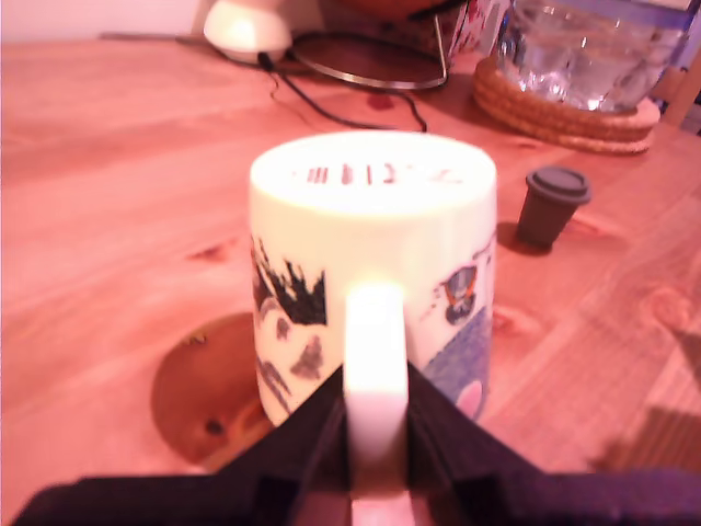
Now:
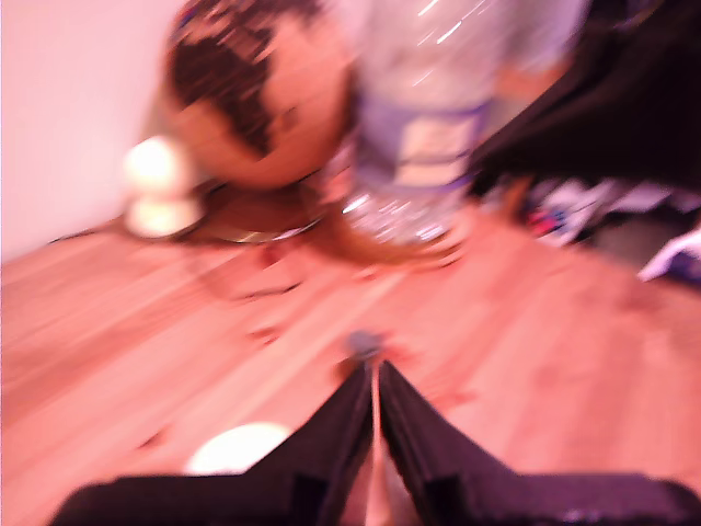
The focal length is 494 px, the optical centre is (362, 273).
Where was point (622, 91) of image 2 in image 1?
out of view
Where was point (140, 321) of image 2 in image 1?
[203, 125]
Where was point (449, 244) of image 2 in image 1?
[641, 125]
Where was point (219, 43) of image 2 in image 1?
out of view
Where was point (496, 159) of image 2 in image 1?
moved
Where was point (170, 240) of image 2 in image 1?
[251, 64]
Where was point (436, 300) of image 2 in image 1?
[626, 185]
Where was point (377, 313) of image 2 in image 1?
hidden
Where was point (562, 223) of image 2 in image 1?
out of view
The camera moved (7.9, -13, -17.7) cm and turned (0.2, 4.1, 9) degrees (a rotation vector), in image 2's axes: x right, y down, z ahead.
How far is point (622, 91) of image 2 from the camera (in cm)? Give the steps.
In image 1: out of view, so can't triangulate
Depth by eye ~ 18.6 cm
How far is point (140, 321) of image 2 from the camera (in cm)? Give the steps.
In image 1: (203, 125)
Lens distortion: small
Without the rotation = (203, 125) rotated by (-0.2, -4.1, -9) degrees = (141, 153)
Parallax in y = 153 - 321 = -168 px
Pixels from centre = 153 - 273 = -120 px
Depth = (focal length * move down - pixels from centre * move ahead) / parallax = (494 * (-13) - (-120) * (-17.7)) / (-168) = (-6422 - 2124) / (-168) = -8546 / (-168) = 50.9 cm
